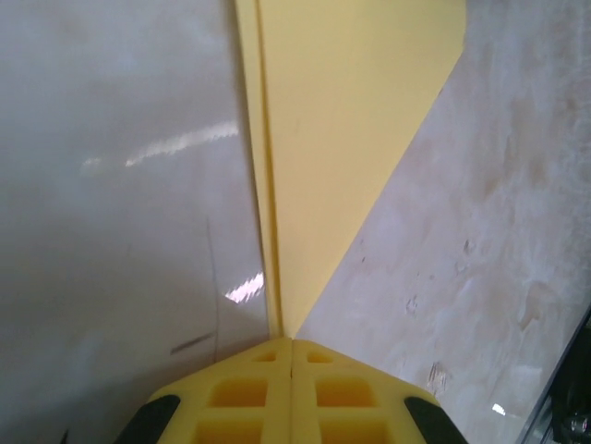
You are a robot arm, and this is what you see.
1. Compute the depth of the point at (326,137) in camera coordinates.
The depth is 9.8 cm.
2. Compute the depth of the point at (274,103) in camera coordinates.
The depth is 8.7 cm.
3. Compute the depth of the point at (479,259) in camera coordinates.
The depth is 16.5 cm.
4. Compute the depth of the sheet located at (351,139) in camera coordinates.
The depth is 10.5 cm.
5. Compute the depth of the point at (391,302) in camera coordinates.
The depth is 12.4 cm.
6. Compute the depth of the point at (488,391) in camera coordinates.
The depth is 18.6 cm.
